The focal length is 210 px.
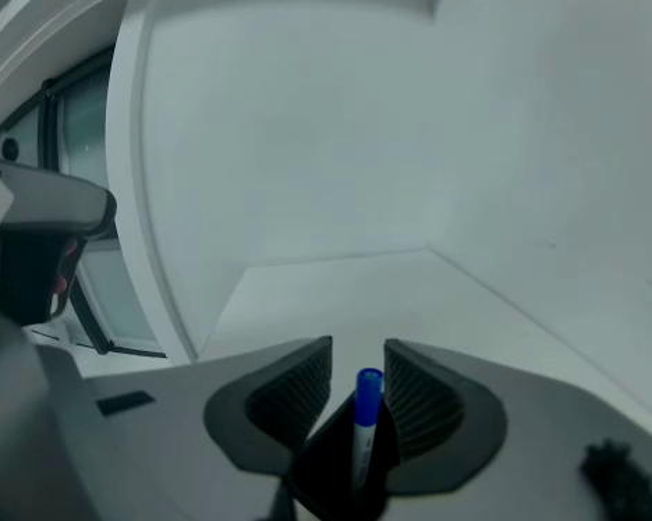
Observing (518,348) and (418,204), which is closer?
(518,348)

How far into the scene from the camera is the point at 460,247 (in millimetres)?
518

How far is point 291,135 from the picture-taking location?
1.696 feet

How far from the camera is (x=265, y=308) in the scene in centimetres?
44.7

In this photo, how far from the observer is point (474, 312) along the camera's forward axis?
1.174 ft

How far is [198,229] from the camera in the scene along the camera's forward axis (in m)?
0.599

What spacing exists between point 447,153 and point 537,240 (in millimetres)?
359

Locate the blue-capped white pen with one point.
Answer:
[362,414]

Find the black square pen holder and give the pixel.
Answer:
[342,491]

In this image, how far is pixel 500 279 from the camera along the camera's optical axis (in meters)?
0.384

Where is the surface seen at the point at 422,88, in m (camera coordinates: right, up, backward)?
(0.284, 0.524, -0.470)

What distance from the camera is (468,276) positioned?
1.570 ft

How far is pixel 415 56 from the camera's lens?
0.428m

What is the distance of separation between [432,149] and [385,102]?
21.0 centimetres

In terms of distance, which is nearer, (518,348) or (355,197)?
(518,348)

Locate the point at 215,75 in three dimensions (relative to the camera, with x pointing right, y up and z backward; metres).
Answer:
(-0.333, 0.500, -0.433)

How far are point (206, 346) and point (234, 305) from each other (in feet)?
0.403

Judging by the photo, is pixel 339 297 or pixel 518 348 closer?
pixel 518 348

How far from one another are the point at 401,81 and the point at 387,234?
48.4 centimetres
